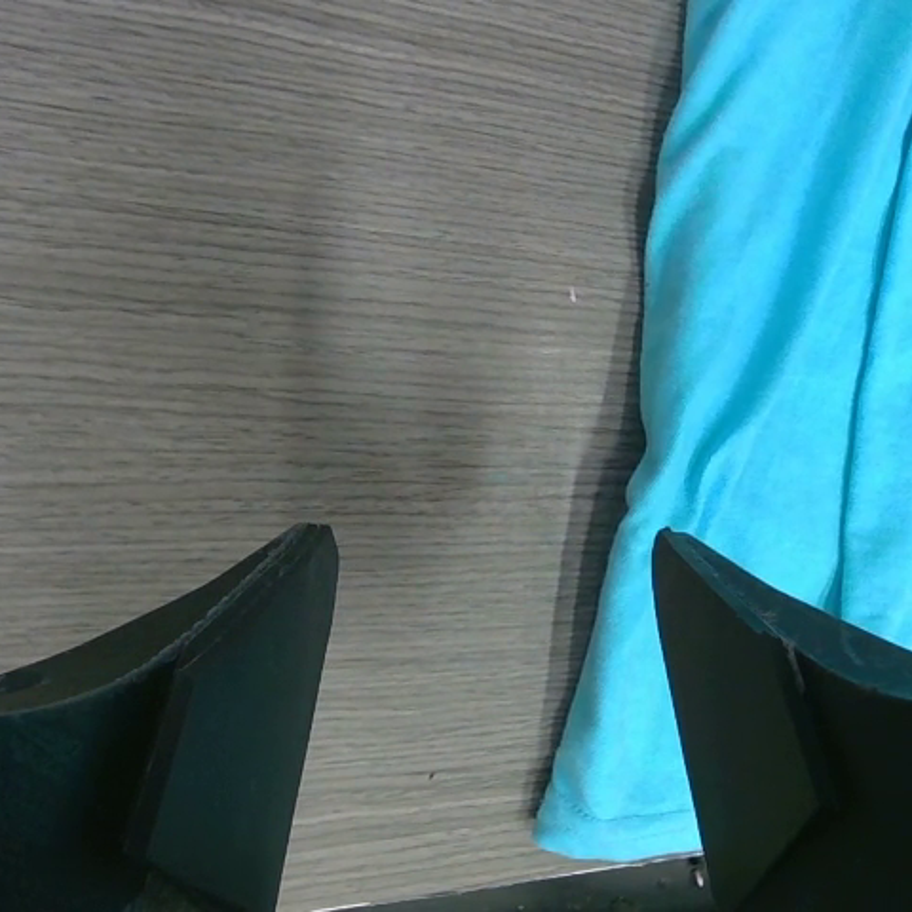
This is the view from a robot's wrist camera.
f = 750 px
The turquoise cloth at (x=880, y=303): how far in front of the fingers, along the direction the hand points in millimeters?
about 90 millimeters

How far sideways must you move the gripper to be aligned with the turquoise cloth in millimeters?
right 112 millimeters

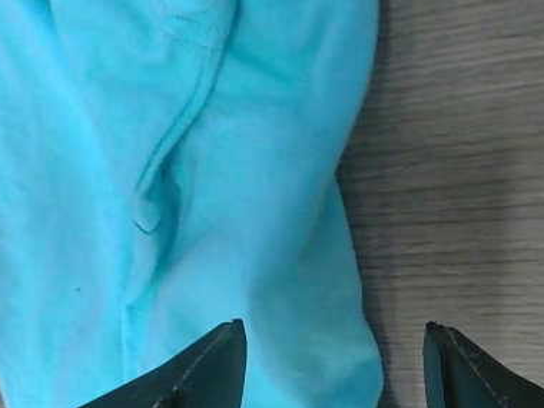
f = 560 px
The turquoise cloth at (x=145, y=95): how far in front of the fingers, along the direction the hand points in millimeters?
about 60 millimeters

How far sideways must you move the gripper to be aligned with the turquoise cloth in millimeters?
left 55 millimeters

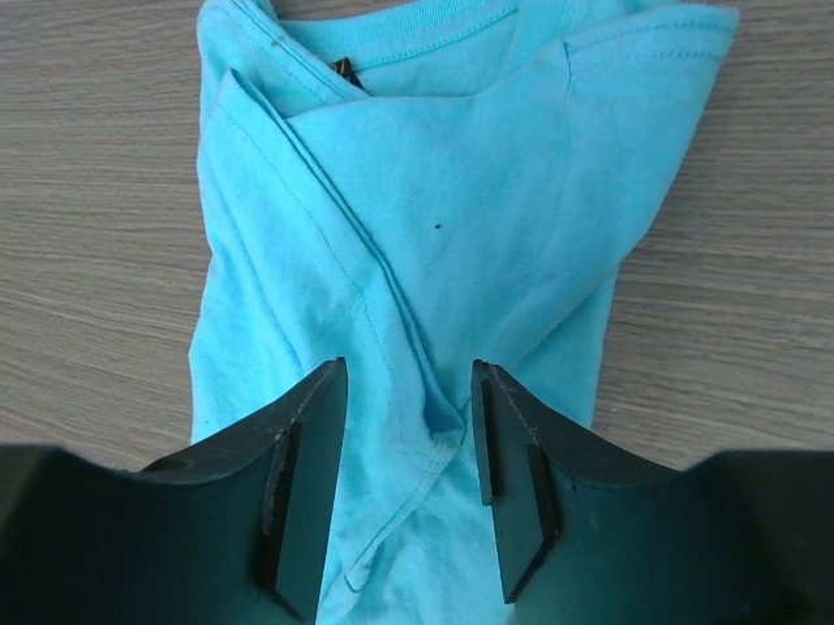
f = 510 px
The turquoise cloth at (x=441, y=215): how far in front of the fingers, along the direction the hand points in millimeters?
about 55 millimeters

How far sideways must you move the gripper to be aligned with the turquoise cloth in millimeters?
right 10 millimeters

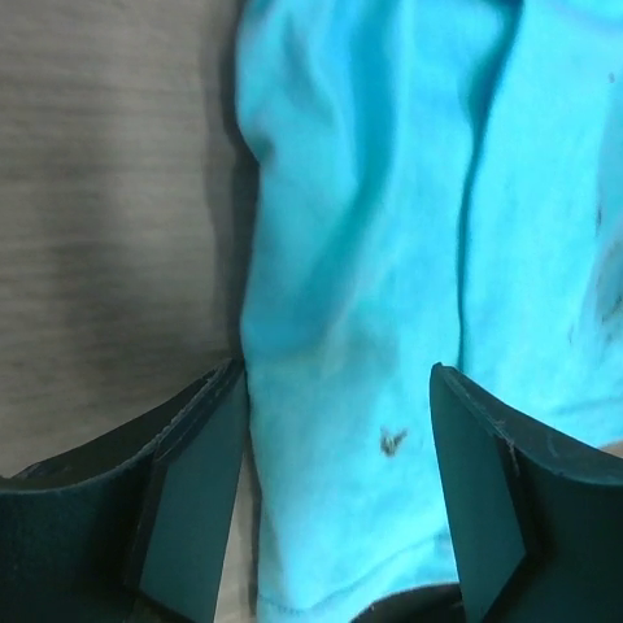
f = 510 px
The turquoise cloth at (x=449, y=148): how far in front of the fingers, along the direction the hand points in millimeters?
about 66 millimeters

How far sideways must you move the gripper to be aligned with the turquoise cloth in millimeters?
right 37 millimeters

